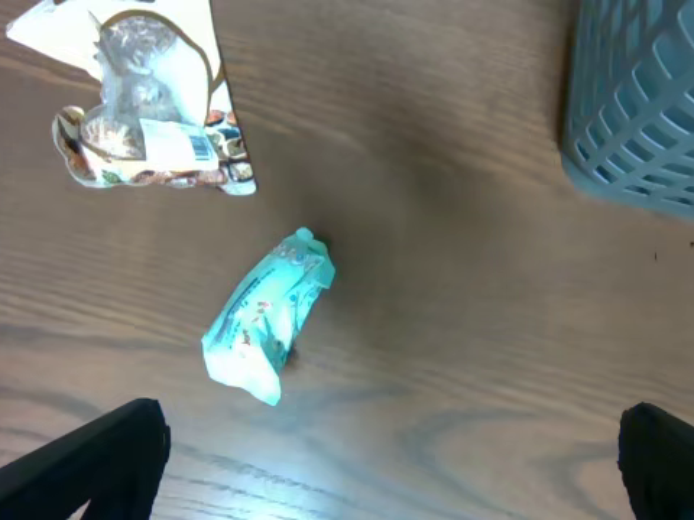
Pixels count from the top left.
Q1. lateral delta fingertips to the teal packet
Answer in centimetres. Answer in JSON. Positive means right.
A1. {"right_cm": -8.8}

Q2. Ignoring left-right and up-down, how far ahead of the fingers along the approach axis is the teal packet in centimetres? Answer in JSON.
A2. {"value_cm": 16.9}

